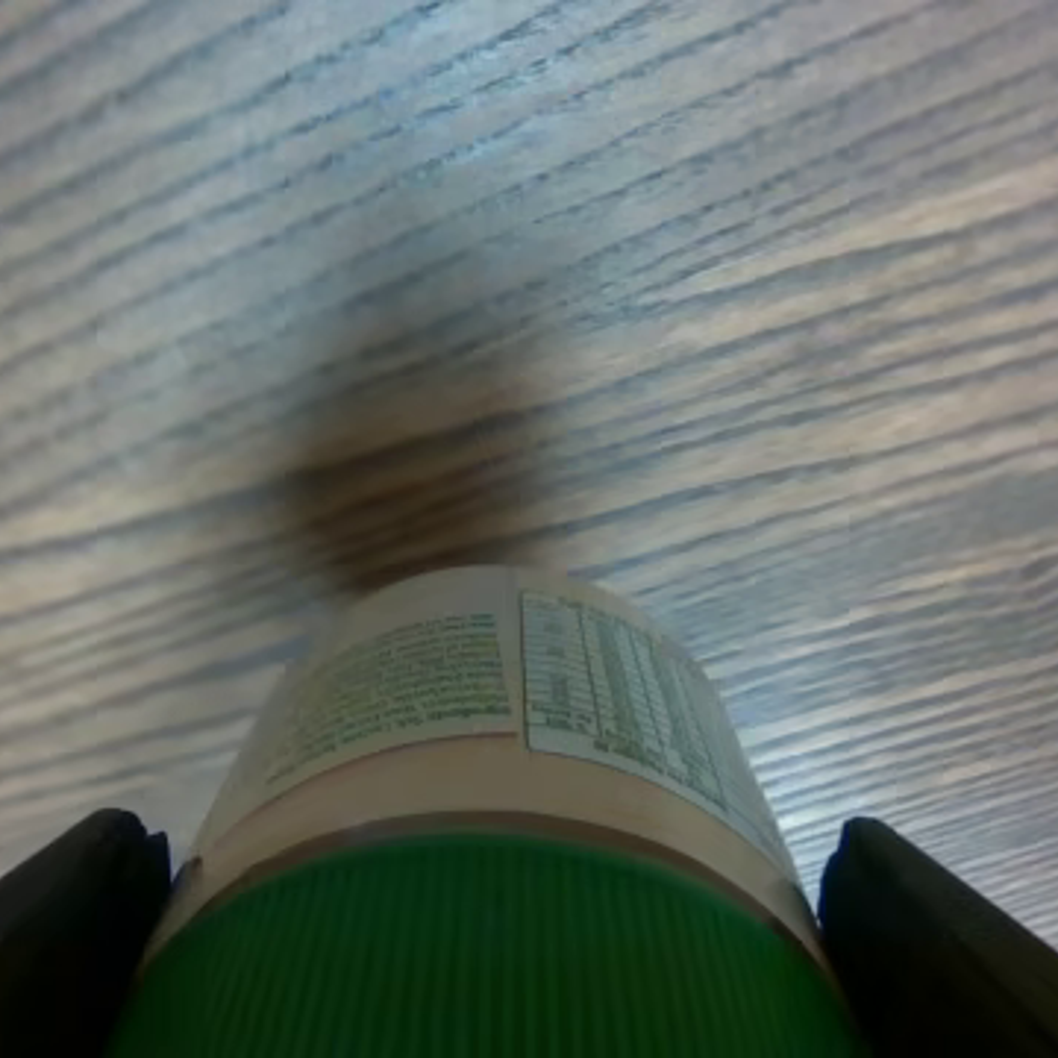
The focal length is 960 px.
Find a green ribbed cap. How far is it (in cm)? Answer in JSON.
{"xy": [468, 941], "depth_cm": 6.5}
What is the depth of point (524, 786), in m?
0.078
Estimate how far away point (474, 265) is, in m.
0.166
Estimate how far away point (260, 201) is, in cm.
16.2
